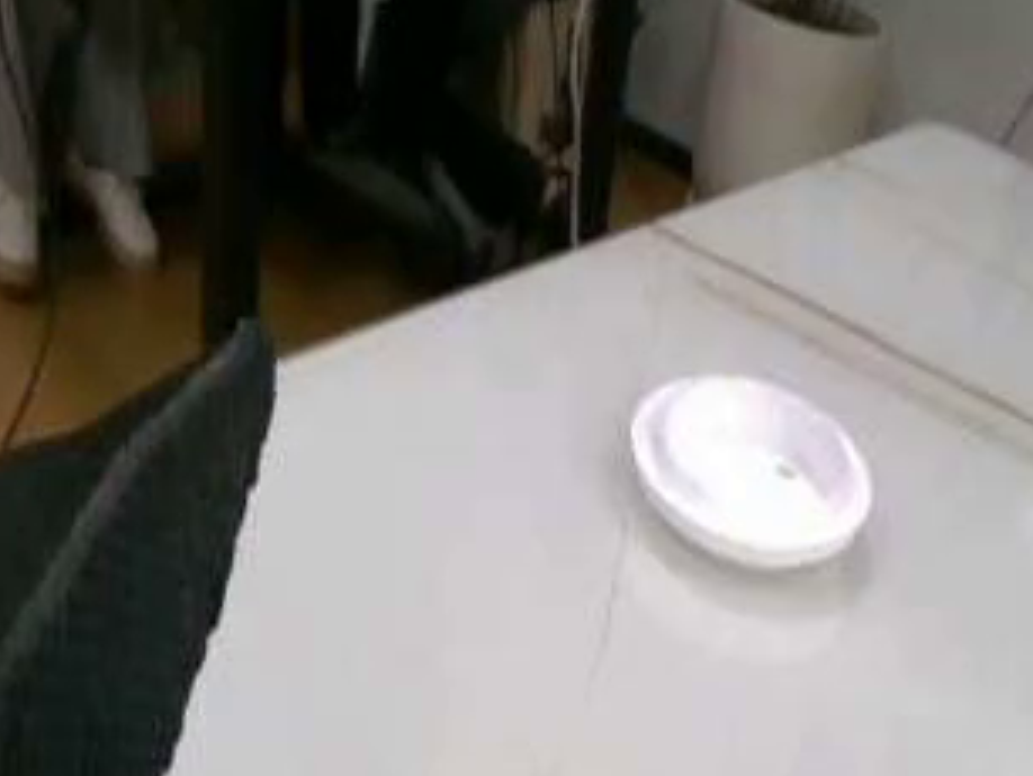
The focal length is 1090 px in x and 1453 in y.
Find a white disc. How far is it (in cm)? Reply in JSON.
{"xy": [751, 463], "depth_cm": 41.9}
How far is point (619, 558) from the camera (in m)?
0.373
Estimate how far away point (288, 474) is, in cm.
37.2
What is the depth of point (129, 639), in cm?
8.7
